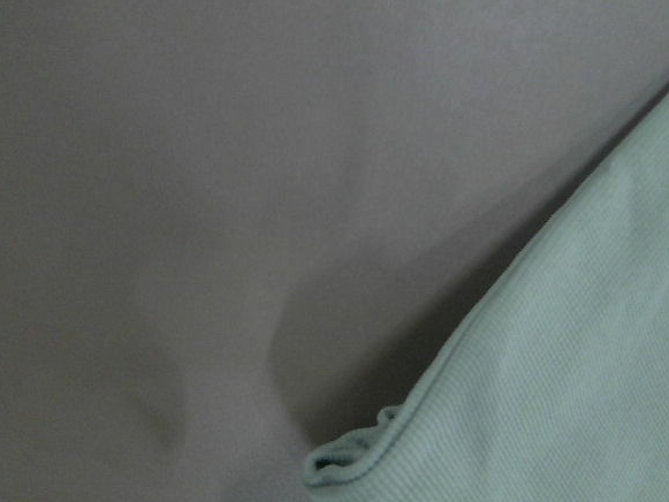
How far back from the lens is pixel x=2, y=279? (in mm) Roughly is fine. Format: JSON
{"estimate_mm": 153}
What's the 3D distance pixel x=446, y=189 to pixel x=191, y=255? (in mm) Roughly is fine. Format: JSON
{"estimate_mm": 88}
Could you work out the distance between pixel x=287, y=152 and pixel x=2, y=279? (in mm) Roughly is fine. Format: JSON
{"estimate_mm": 90}
